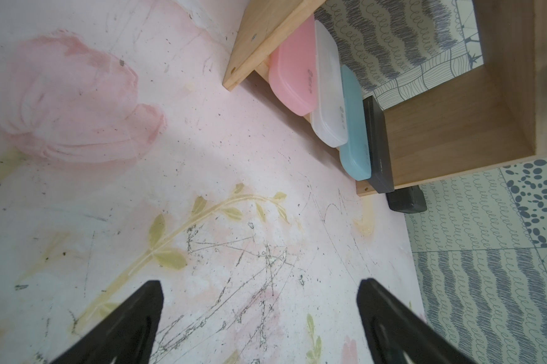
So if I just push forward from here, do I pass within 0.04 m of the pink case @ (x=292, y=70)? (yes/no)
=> No.
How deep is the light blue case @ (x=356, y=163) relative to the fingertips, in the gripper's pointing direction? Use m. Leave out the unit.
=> 0.227
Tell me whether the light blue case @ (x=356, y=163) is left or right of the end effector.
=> right
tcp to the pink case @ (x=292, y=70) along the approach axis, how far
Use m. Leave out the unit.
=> 0.212
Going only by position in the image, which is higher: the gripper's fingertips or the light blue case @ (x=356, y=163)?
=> The light blue case @ (x=356, y=163).
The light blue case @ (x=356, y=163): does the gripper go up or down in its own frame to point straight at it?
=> down
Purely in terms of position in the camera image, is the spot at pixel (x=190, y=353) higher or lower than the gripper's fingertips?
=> Lower.
